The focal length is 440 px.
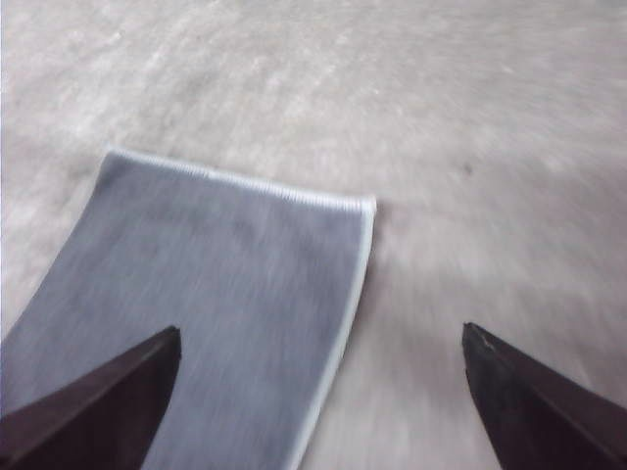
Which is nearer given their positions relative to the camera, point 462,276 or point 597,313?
point 597,313

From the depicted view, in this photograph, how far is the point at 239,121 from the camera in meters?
0.31

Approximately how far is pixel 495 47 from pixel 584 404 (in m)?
0.22

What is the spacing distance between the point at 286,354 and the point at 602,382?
13.1 centimetres

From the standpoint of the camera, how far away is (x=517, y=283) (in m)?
0.19

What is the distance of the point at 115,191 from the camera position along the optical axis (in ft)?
1.07

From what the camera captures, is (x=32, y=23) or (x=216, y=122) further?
(x=32, y=23)

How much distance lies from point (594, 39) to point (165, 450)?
300 millimetres

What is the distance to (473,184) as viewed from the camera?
21.8 centimetres

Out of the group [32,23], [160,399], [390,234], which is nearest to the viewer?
[160,399]

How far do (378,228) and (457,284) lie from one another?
49 millimetres

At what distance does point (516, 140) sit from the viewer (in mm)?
219

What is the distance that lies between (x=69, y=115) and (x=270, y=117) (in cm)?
22.2

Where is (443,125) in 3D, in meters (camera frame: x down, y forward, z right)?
(-0.058, 0.240, 0.066)

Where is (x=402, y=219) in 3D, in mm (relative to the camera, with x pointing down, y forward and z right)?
(-7, 224, 41)

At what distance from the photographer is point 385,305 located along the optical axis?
0.683 feet

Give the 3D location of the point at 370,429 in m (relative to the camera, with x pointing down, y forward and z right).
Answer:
(0.082, 0.187, 0.020)

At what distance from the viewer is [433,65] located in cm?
26.2

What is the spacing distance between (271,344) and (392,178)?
107 mm

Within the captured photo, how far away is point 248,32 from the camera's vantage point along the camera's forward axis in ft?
1.14

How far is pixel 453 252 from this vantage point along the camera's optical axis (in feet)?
0.68

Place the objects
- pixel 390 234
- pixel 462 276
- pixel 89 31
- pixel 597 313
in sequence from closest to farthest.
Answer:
pixel 597 313 < pixel 462 276 < pixel 390 234 < pixel 89 31

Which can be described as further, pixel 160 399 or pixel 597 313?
pixel 597 313
